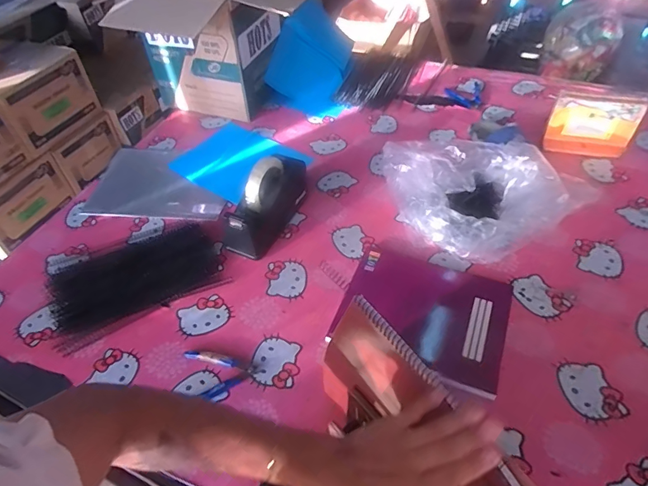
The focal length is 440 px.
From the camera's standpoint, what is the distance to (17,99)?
1799mm

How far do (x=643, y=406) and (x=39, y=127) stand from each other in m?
2.264

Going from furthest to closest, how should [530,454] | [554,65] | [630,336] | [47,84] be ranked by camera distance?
[554,65] → [47,84] → [630,336] → [530,454]

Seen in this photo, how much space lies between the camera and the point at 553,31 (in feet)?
7.478

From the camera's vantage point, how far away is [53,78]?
6.242 ft

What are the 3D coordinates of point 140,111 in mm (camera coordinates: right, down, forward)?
(-996, -713, 2309)

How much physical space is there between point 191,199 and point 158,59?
0.435 meters

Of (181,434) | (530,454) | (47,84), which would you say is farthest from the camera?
(47,84)

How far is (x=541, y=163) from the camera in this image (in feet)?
2.670

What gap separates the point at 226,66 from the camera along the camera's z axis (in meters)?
1.047

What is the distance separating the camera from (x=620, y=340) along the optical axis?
693 mm

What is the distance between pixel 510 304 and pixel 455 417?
1.233 feet

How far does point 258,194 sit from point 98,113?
5.814 feet

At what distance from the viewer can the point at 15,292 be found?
0.776m

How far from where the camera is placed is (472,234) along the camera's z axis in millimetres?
785

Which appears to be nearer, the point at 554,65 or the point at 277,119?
the point at 277,119

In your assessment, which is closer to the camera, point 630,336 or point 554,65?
point 630,336

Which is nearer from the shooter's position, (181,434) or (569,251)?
(181,434)

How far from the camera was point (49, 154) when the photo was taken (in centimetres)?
195.5

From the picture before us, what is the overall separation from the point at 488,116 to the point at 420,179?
41.3cm

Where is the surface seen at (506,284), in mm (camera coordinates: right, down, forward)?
(306, 70, 759)

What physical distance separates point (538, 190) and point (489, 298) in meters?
0.224

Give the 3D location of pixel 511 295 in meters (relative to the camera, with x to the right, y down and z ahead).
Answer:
(0.307, 0.087, 0.742)
